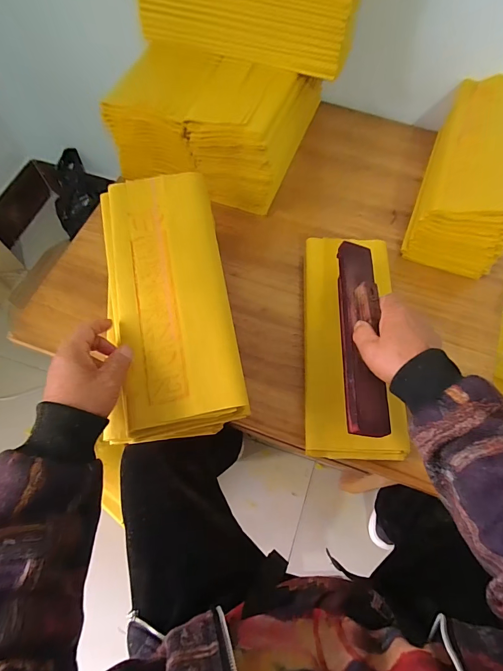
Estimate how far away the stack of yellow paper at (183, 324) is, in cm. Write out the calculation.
Edge pixels: (148, 178), (178, 437)
Actual span ≈ 30.4 cm
Span in the image = √((178 − 148)² + (437 − 178)²) = 261 px
Focal length ≈ 350 px
Depth = focal length × actual span ÷ span in the image = 350 × 30.4 ÷ 261 = 40.8 cm
